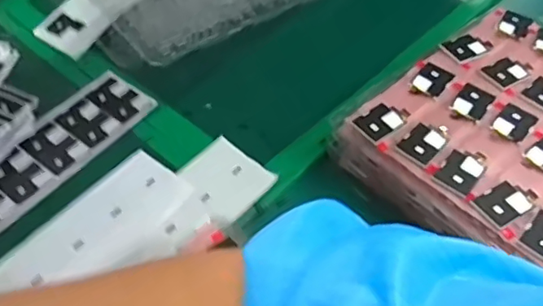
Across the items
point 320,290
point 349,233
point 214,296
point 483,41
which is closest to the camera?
point 320,290

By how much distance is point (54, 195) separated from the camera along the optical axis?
51.8 cm

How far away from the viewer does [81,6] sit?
0.682 m

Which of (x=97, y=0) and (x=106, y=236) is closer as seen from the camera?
(x=106, y=236)

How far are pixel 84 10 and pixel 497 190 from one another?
1.698 feet

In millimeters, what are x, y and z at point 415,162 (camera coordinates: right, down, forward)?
(136, 9, 543)

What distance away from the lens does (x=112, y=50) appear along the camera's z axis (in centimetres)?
64.9

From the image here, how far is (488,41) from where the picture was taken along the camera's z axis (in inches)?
26.30

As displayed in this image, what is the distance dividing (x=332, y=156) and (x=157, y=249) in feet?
0.688

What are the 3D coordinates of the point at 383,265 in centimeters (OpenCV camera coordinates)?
(5.3, 5.4, 27.4)

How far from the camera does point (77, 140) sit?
0.570 m

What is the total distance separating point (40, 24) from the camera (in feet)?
2.184

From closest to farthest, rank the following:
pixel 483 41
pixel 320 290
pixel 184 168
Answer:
pixel 320 290, pixel 184 168, pixel 483 41

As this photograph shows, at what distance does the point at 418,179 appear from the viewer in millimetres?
537

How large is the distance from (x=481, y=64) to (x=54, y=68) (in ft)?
1.621

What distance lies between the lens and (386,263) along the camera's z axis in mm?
273

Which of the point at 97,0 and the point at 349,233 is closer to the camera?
the point at 349,233

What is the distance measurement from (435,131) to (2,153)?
43.6cm

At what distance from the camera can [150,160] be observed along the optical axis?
56.1cm

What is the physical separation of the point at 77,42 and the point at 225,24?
186mm

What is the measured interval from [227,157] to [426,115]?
0.682 feet

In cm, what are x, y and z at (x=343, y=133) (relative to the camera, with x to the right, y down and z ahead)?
(7.2, -2.0, 57.3)
